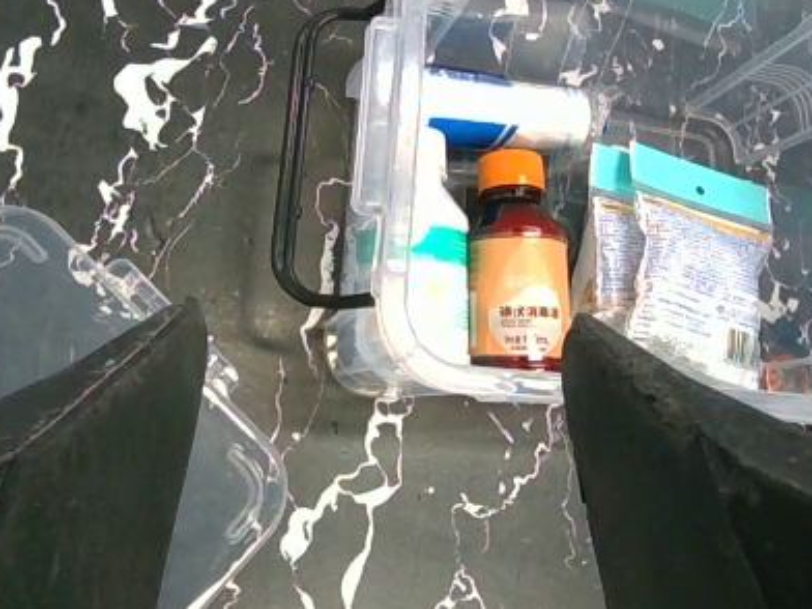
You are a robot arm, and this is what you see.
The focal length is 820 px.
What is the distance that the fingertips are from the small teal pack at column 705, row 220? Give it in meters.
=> 0.252 m
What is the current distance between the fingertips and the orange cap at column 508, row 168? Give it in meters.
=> 0.208 m
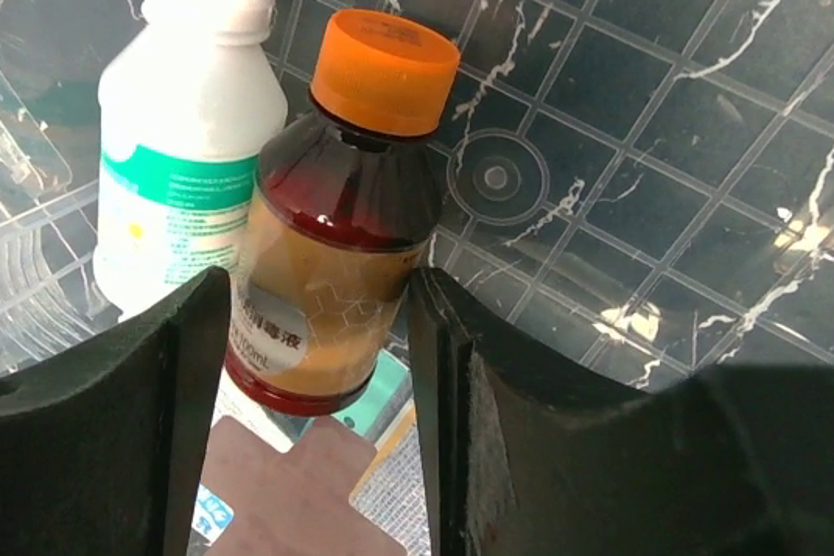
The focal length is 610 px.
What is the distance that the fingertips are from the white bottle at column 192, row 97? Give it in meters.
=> 0.051 m
